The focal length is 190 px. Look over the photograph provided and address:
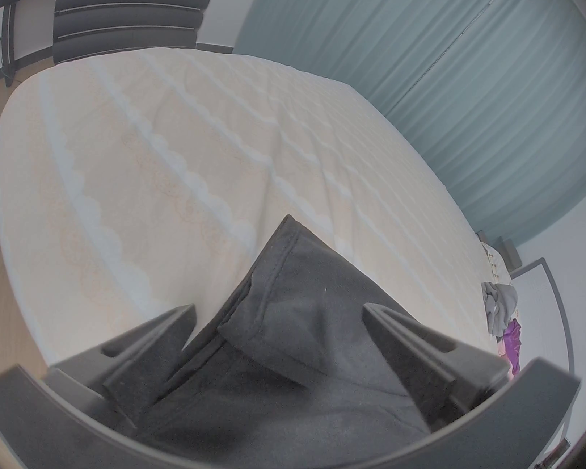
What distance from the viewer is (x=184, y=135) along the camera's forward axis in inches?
5.84

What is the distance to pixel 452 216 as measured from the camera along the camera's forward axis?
667 mm

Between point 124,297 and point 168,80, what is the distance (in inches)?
10.33

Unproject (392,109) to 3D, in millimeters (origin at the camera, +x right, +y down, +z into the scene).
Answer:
(784, -943, 1166)

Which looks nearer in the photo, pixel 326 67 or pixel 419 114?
pixel 419 114

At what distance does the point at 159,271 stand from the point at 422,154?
171.4 cm

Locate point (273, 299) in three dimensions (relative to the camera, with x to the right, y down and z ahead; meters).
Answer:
(-0.013, 0.045, 0.126)

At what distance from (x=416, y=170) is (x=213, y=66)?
750 millimetres

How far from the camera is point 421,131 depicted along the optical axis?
1.143m

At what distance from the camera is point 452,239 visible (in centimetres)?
48.9

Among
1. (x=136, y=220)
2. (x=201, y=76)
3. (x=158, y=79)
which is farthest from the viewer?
(x=201, y=76)

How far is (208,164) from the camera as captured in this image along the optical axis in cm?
14.9

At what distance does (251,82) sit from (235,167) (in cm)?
24.3

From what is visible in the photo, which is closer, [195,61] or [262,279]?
[262,279]

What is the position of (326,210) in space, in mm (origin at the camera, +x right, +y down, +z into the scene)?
(37, -26, 205)

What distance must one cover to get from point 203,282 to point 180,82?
261 millimetres

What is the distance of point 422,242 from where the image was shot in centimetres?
32.3

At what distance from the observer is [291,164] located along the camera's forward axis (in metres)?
0.211

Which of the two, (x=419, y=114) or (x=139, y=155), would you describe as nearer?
(x=139, y=155)

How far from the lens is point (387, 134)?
0.682 meters

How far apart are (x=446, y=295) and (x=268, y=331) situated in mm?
366

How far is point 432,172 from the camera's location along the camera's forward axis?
952 millimetres

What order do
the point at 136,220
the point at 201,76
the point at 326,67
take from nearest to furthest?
the point at 136,220 < the point at 201,76 < the point at 326,67
